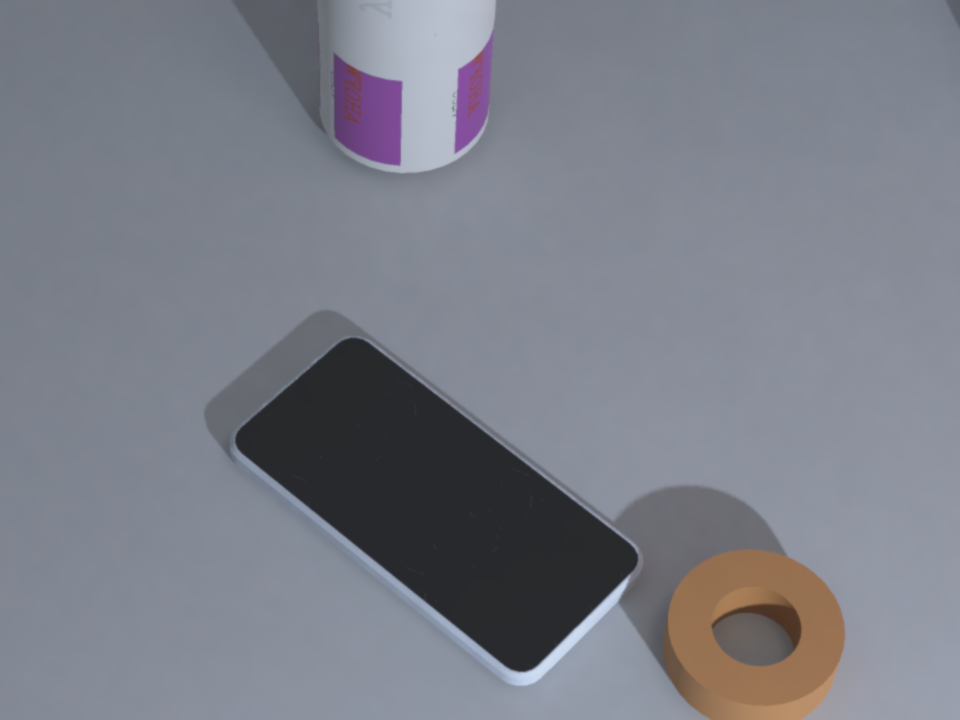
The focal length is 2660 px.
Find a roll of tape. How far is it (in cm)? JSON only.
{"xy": [773, 599], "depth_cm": 95.5}
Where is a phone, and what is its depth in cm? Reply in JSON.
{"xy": [437, 509], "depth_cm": 97.8}
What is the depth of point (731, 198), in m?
1.076
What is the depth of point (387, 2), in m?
0.988
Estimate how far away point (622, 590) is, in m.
0.963
